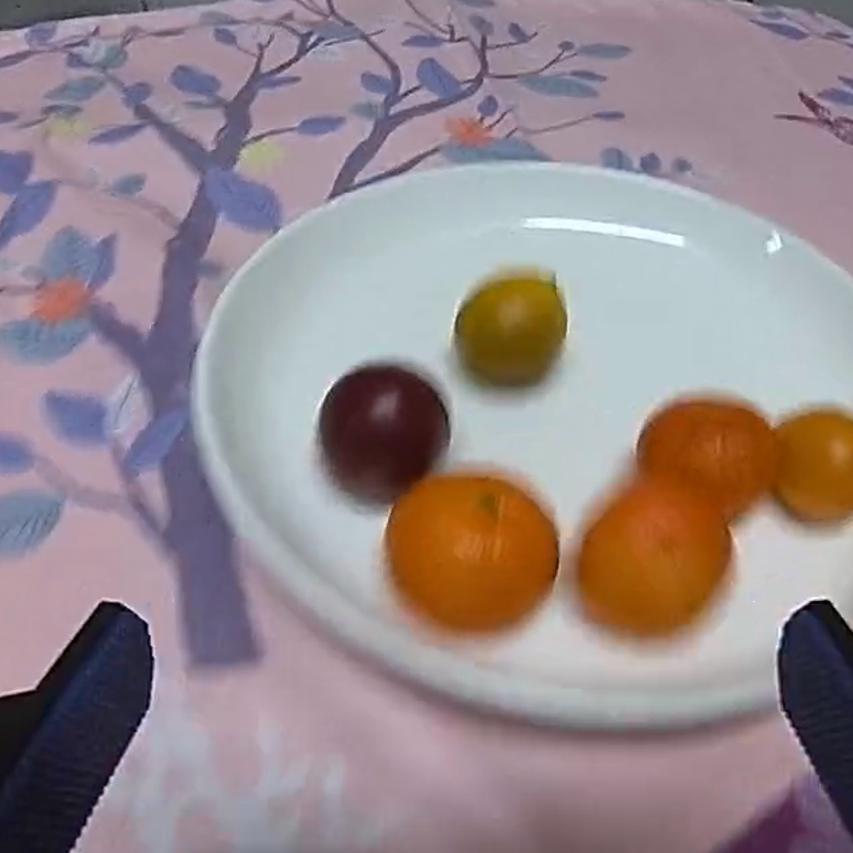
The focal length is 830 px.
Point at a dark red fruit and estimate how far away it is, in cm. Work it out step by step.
Location: (380, 423)
Edges: (328, 468), (433, 388)
Apparent size = sqrt((433 - 328)**2 + (468 - 388)**2) = 132 px
True size ~ 3.8 cm
Depth = focal length * true size / apparent size = 830 * 3.8 / 132 = 23.9 cm
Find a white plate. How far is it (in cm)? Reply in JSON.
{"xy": [687, 290], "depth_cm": 34.0}
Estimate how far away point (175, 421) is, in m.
0.272
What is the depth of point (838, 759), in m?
0.089
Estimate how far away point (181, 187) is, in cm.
37.1
